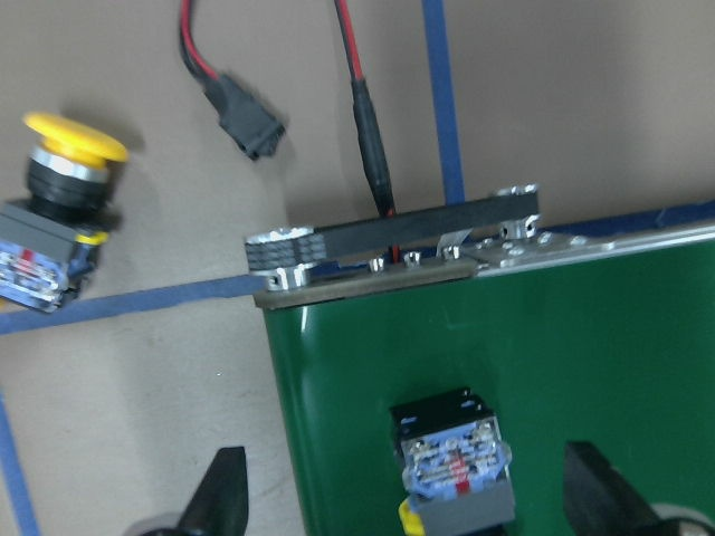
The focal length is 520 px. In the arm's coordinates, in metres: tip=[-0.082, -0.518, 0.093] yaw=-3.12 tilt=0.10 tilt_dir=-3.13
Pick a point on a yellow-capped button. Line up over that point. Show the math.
Yellow-capped button: at (73, 140)
Going straight down, the gripper lands at: (388, 421)
Error right in the picture ≈ -0.119 m
Error up in the picture ≈ 0.107 m
Picture right, in the arm's axes = (cos(yaw), sin(yaw)) = (cos(-3.12), sin(-3.12)) = (-1.000, -0.022)
Picture up, in the arm's axes = (-sin(yaw), cos(yaw)) = (0.022, -1.000)
Move = error right * picture right + error up * picture up = -0.119 * (-1.000, -0.022) + 0.107 * (0.022, -1.000) = (0.121, -0.104) m
Goal = tip + move = (-0.082, -0.518) + (0.121, -0.104) = (0.039, -0.622) m
Length of the move = sqrt(0.121^2 + (-0.104)^2) = 0.160 m
Lined up before moving (within 0.02 m)? 0.160 >= 0.02, so no
